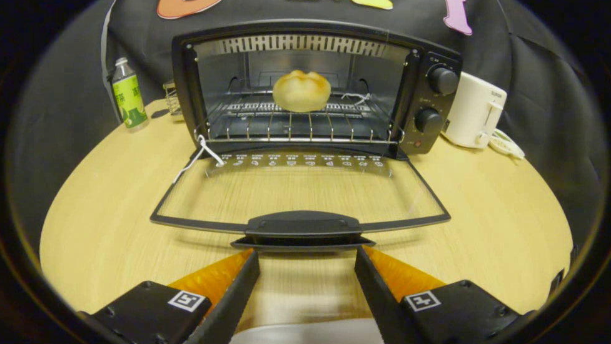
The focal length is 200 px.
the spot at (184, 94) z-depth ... 18.5 centimetres.
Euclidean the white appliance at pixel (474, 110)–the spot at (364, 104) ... 21.5 centimetres.
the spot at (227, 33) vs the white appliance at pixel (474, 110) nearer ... The spot at (227, 33).
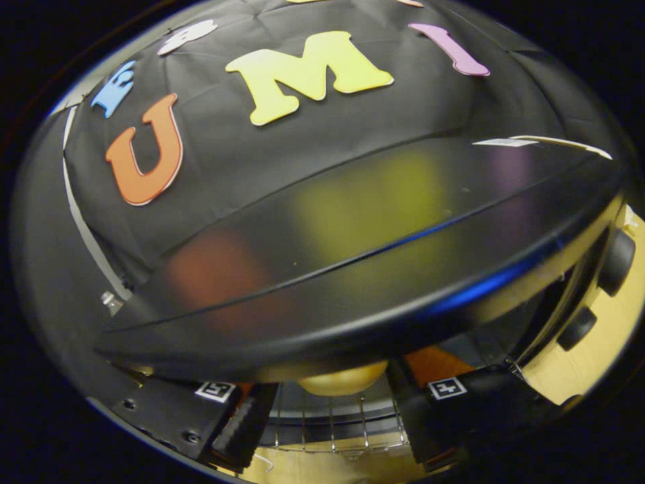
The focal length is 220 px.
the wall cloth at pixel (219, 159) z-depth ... 40.8 centimetres.
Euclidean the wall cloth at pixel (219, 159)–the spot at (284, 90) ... 22.3 centimetres.
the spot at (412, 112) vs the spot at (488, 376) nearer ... The spot at (488, 376).
